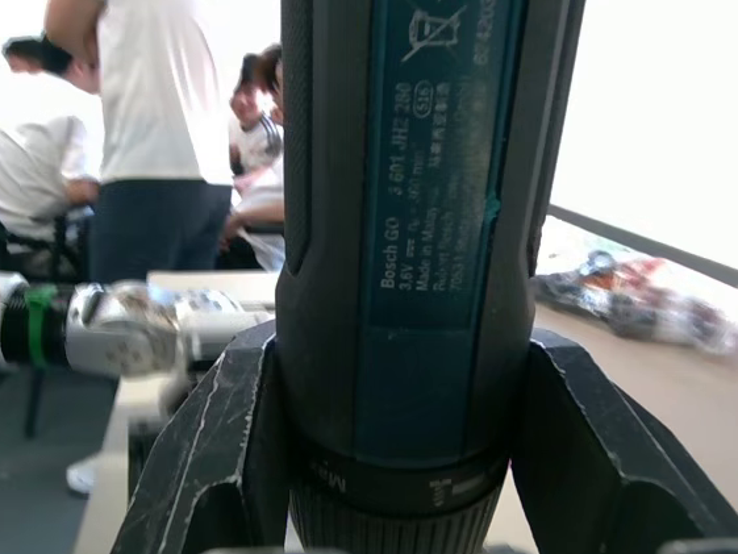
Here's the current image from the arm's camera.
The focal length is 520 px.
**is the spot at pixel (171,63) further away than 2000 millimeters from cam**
No

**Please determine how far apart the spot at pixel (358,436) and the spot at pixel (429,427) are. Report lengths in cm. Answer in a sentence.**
The direct distance between the spot at pixel (358,436) and the spot at pixel (429,427) works out to 1 centimeter.

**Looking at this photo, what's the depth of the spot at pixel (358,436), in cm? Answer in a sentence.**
From the viewpoint of this photo, the spot at pixel (358,436) is 7 centimeters away.

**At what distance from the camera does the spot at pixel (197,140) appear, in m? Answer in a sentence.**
The distance from the camera to the spot at pixel (197,140) is 1.13 meters.

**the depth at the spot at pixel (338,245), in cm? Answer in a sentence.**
The range from the camera to the spot at pixel (338,245) is 6 centimeters.

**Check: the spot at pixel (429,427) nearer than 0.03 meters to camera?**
No

